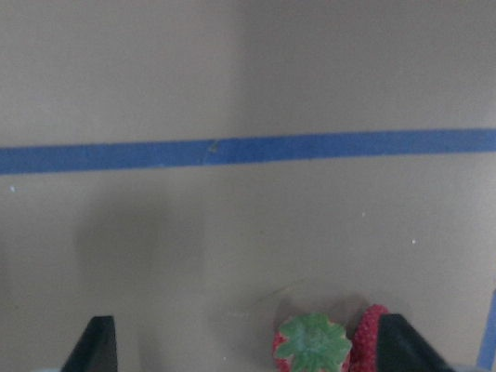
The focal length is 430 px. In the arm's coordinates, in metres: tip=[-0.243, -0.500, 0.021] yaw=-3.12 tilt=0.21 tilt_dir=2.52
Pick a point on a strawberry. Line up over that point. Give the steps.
Strawberry: pixel (310, 346)
Going straight down, the gripper lands at: (231, 293)
Offset right in the image ≈ 0.026 m
Offset up in the image ≈ -0.012 m
Image right, in the arm's axes = (cos(yaw), sin(yaw)) = (cos(-3.12), sin(-3.12)) = (-1.000, -0.022)
Image up, in the arm's axes = (-sin(yaw), cos(yaw)) = (0.022, -1.000)
Move = offset right × image right + offset up × image up = 0.026 × (-1.000, -0.022) + (-0.012) × (0.022, -1.000) = (-0.026, 0.011) m
New position = tip + move = (-0.243, -0.500) + (-0.026, 0.011) = (-0.269, -0.489) m
Length of the move = √((-0.026)² + 0.011²) = 0.028 m
Already lined up (within 0.02 m)? 0.028 ≥ 0.02, so no
